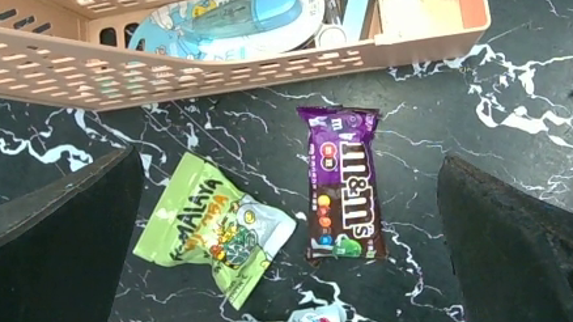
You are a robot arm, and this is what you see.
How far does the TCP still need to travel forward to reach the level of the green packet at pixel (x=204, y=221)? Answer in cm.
About 10.2 centimetres along the axis.
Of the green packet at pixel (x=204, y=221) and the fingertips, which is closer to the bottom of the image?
The green packet at pixel (x=204, y=221) is closer to the bottom edge than the fingertips.
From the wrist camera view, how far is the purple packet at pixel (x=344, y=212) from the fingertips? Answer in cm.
roughly 23.7 centimetres
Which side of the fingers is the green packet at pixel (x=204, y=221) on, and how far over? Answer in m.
Estimate: 0.067 metres left.
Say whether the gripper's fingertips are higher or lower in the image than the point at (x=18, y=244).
In the image, the gripper's fingertips appear higher than the point at (x=18, y=244).
